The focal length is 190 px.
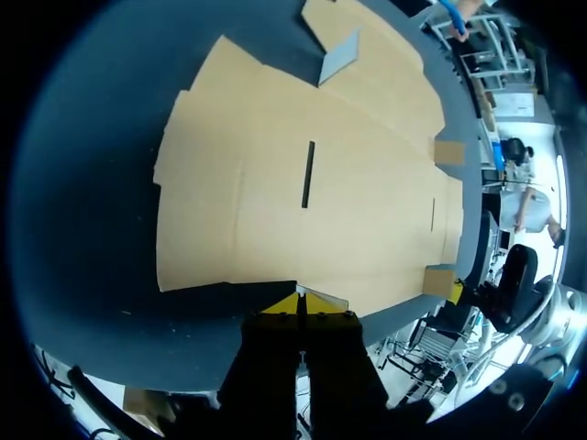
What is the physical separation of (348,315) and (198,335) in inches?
3.70

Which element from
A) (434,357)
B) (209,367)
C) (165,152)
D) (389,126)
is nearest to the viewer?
(165,152)

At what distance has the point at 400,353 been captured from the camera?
1330 millimetres

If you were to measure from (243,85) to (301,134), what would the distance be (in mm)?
51

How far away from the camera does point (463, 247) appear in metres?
0.34

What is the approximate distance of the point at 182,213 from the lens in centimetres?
9.0

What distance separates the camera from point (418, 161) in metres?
0.19

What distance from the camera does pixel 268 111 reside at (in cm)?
10.4

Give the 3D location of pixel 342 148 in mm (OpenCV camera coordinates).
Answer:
(31, -59, 135)

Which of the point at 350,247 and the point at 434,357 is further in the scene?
the point at 434,357

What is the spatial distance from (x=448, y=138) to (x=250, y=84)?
1.104 ft

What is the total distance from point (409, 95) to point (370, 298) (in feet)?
0.82

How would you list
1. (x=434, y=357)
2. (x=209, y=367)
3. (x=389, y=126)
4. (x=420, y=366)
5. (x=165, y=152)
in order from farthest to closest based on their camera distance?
(x=420, y=366), (x=434, y=357), (x=389, y=126), (x=209, y=367), (x=165, y=152)

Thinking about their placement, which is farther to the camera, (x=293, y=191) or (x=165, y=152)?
(x=293, y=191)

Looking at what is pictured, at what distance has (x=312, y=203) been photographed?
0.13 metres

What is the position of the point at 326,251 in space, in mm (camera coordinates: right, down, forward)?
(18, 18, 138)

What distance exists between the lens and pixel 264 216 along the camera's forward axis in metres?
0.11

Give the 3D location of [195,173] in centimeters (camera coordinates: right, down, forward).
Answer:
(-5.7, -2.9, 9.1)

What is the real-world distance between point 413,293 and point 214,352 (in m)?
0.24

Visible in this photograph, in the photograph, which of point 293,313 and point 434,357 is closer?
point 293,313

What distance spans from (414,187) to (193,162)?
0.688 feet

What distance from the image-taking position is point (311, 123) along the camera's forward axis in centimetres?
12.0

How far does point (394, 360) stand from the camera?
61.04 inches
